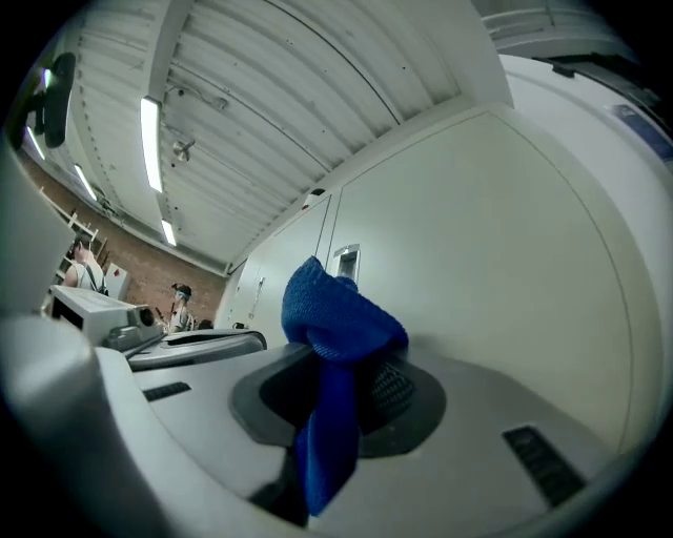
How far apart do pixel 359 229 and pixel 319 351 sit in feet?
0.50

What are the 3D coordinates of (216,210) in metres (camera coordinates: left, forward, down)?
(1.950, 2.085, -0.851)

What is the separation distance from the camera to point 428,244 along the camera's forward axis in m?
0.12

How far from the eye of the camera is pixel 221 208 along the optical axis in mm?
2030

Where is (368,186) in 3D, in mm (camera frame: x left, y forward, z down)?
(-44, 224, -117)

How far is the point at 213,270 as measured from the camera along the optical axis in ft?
13.43

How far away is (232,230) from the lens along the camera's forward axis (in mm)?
2564

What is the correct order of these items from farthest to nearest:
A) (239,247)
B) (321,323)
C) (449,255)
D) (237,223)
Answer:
(239,247), (237,223), (449,255), (321,323)

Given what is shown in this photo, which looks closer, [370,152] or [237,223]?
[370,152]

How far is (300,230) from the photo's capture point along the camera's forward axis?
338mm

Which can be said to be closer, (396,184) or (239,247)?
(396,184)

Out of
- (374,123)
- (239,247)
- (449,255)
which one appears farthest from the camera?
(239,247)

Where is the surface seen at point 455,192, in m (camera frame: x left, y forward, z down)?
(-0.108, 0.120, -0.066)

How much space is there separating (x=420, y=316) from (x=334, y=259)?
0.13m

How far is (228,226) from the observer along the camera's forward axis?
245.1 centimetres

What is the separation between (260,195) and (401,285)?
212.9cm

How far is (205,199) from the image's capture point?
1849 mm

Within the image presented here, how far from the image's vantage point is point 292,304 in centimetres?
8.4

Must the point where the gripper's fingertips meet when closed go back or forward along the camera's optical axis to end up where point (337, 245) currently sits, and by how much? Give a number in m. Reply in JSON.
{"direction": "forward", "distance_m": 0.110}

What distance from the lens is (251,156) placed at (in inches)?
49.85

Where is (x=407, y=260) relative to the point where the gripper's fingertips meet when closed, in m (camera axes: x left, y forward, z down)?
(-0.067, 0.027, -0.057)

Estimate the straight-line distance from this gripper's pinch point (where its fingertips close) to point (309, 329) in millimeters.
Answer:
29

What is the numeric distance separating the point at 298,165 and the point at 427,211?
1.59 meters

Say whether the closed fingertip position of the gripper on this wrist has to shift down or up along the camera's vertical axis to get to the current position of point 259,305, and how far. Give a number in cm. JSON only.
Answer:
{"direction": "down", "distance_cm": 4.1}

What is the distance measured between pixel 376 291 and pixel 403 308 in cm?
3.0

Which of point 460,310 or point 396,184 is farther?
point 396,184
